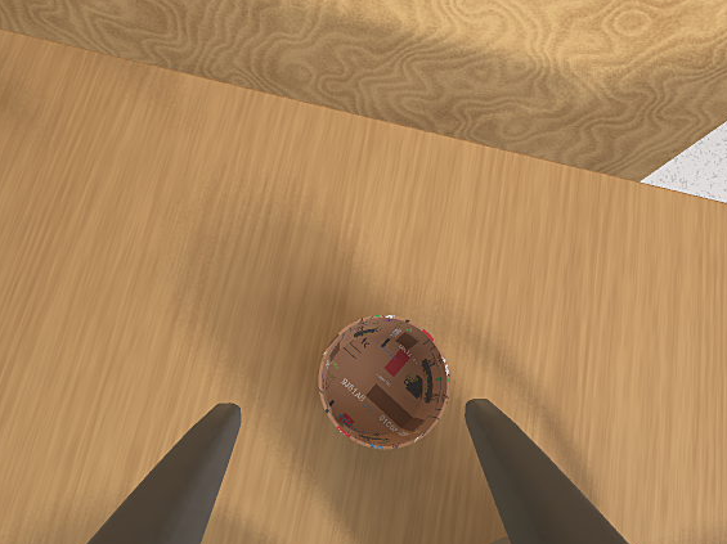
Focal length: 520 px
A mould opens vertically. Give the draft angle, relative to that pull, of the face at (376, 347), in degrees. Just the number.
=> 90
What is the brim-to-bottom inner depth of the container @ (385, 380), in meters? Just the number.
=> 0.031
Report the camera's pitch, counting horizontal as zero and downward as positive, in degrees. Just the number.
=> 73
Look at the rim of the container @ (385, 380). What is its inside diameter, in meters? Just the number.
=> 0.052
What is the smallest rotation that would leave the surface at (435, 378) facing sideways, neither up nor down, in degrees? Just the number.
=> 6
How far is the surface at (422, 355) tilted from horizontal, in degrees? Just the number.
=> 84
